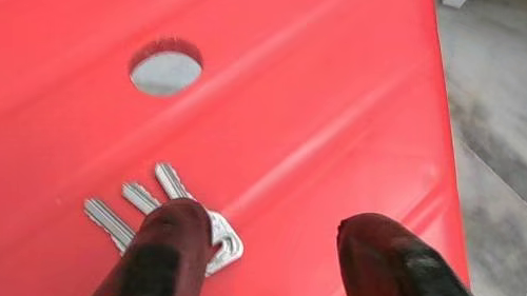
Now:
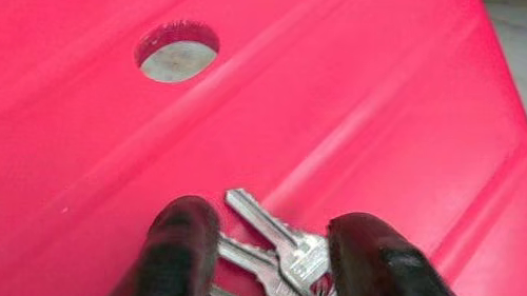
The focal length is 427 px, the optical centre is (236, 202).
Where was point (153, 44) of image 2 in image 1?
[146, 56]
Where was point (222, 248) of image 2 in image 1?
hidden
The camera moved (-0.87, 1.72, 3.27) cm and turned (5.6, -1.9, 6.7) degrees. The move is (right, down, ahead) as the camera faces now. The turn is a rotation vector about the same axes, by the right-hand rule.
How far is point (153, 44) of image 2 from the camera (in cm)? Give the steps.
Match in image 1: (146, 56)
Lens distortion: small
Corrected for the turn = (146, 56) rotated by (-5.6, 1.9, -6.7) degrees = (149, 112)
Shift in y = 112 - 44 = 68 px
Pixels from centre = 112 - 202 = -90 px
Depth = (focal length · move down - pixels from centre · move ahead) / shift = (427 · 1.72 - (-90) · 3.27) / 68 = (734.44 - (-294.3)) / 68 = 1028.74 / 68 = 15.1 cm
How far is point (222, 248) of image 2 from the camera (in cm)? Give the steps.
Match in image 1: hidden, so can't triangulate
Depth by eye ≈ 12.1 cm
